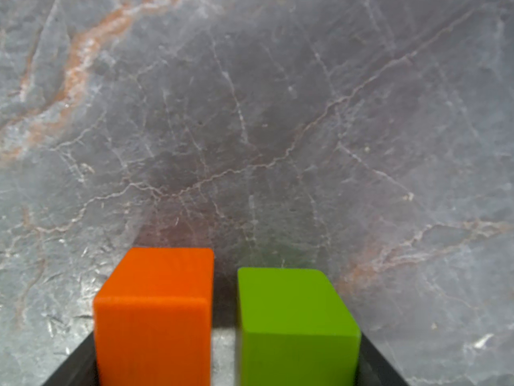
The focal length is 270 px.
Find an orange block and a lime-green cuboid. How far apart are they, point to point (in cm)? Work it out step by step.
Orange block: at (154, 297), depth ≈ 6.6 cm
Lime-green cuboid: at (301, 333), depth ≈ 6.5 cm
Offset in the image plane ≈ 3.7 cm
Depth offset = 6.6 − 6.5 = 0.1 cm
Distance = √(offset in the image plane² + depth offset²) = √(3.7² + 0.1²) = 3.7 cm
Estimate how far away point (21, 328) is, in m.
0.104
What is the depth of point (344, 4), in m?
0.082
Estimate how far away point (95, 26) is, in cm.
8.4
